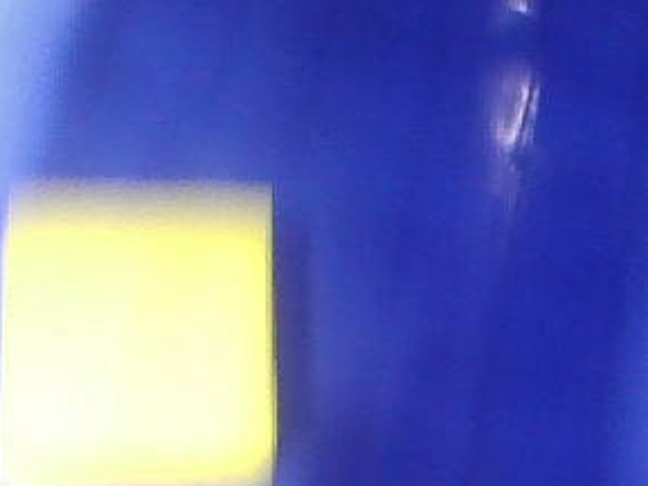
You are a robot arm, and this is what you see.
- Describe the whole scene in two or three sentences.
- A glossy deep-blue surface fills most of the view, with a whitish streak of reflected light at the upper right and a paler patch at the upper left corner. A squarish yellow object, washed out to nearly white in places, takes up the lower left. Nothing else can be clearly made out.
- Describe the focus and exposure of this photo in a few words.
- Blurry, with overexposed bright areas
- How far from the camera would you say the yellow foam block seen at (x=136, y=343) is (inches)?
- 8.8 inches.
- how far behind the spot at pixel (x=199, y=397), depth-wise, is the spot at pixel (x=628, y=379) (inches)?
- 3.2 inches.
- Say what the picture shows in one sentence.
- A bright yellow block-like object sits at the lower left against a smooth, shiny blue surface.
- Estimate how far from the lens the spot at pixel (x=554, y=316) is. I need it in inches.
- 12.0 inches.
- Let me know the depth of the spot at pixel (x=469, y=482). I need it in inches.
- 11.1 inches.
